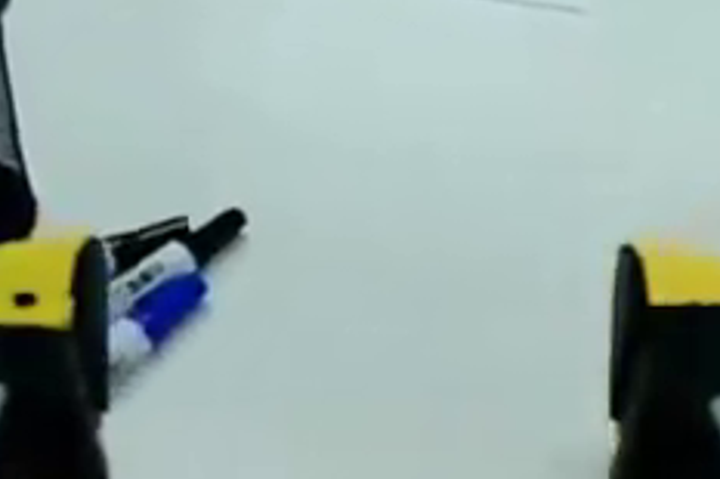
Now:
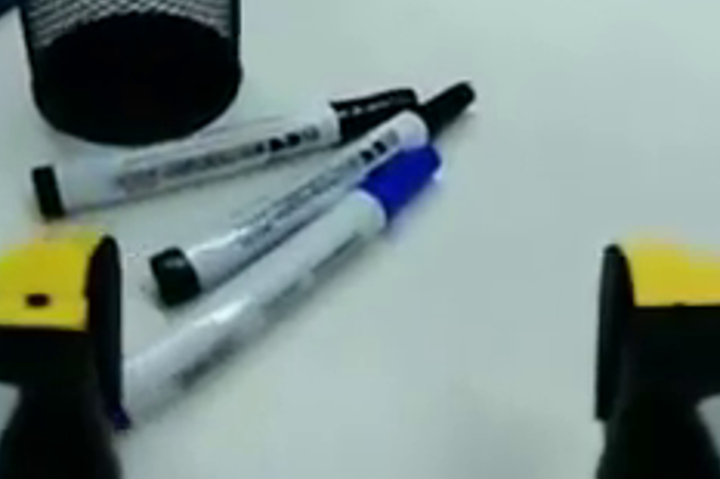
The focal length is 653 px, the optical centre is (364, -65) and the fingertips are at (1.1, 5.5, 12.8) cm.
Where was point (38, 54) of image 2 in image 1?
out of view
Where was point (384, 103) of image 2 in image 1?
[157, 233]
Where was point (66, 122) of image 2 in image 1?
out of view
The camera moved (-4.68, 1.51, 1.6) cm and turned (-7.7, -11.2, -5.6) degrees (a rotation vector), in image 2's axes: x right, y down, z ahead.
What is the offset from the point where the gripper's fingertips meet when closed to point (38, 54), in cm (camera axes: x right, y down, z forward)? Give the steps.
Same point in image 1: out of view, so can't triangulate
Estimated depth ~ 19.2 cm
Right of the camera ~ -10.7 cm
Down from the camera ~ 3.9 cm
Offset = (right, down, depth) - fingertips = (-10.7, 3.9, 19.2) - (1.1, 5.5, 12.8) = (-11.8, -1.6, 6.4) cm
Would closing now pinch that exact spot? no
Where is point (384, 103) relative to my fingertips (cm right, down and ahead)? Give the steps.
Same point in image 1: (157, 233)
Lens distortion: too large to triangulate
Estimated depth ~ 21.9 cm
Right of the camera ~ 0.7 cm
Down from the camera ~ 5.8 cm
Offset = (right, down, depth) - fingertips = (0.7, 5.8, 21.9) - (1.1, 5.5, 12.8) = (-0.4, 0.3, 9.1) cm
Would closing now pinch that exact spot? no
